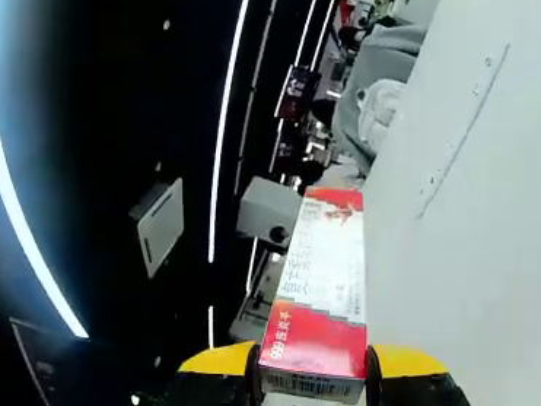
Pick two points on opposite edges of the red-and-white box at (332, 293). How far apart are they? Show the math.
Real size: about 3.7 cm
Opposite edges: (279, 286), (363, 298)
Apparent size = sqrt((363 - 279)^2 + (298 - 286)^2) = 85 px
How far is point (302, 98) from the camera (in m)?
3.232
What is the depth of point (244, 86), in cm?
431.7
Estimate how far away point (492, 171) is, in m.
0.283
